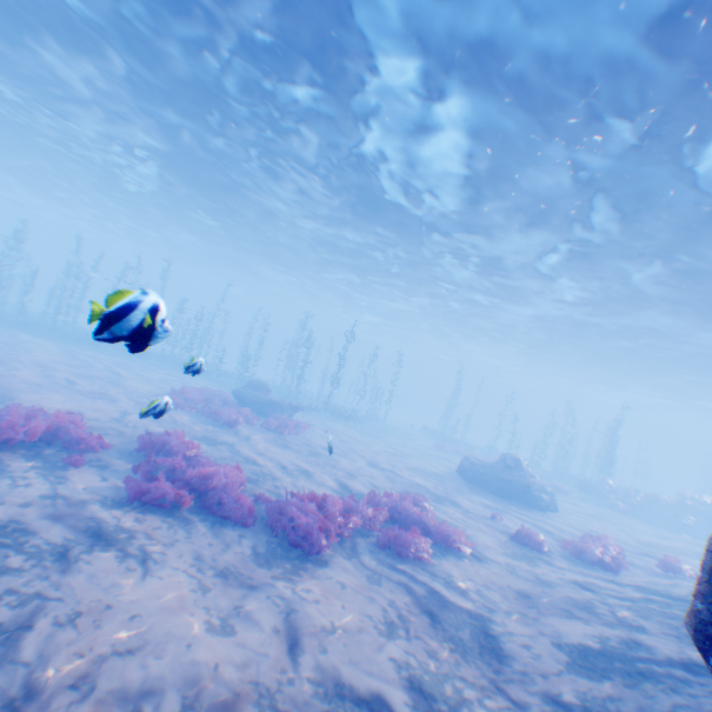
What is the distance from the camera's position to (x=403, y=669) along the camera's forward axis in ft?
16.6

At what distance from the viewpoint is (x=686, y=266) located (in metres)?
16.5

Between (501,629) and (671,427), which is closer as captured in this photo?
(501,629)

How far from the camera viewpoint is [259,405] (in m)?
21.8

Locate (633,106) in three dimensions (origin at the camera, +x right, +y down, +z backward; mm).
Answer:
(7481, -6712, -9929)

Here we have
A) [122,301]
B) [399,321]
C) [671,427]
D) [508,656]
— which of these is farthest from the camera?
[671,427]

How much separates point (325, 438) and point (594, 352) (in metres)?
29.3

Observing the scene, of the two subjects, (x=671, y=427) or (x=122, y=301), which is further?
(x=671, y=427)

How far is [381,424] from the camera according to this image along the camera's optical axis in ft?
123

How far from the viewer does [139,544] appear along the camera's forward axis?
6081mm

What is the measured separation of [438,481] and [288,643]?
14080 mm

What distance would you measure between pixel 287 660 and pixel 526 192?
16.5 m

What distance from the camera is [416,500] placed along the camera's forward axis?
11.6m

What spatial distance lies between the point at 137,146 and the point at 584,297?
28595 millimetres

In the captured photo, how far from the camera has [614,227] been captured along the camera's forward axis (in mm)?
15419

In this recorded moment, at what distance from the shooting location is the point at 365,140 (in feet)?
49.3

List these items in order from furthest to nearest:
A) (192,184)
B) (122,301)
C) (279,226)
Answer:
1. (279,226)
2. (192,184)
3. (122,301)

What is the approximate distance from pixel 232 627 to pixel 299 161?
1857 cm

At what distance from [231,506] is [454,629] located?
4.77m

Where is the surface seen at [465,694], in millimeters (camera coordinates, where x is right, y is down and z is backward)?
(1420, 4371, -4852)

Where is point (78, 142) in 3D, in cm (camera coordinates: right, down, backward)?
(-1786, -1375, -2461)

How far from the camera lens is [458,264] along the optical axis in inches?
969

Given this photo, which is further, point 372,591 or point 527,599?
point 527,599
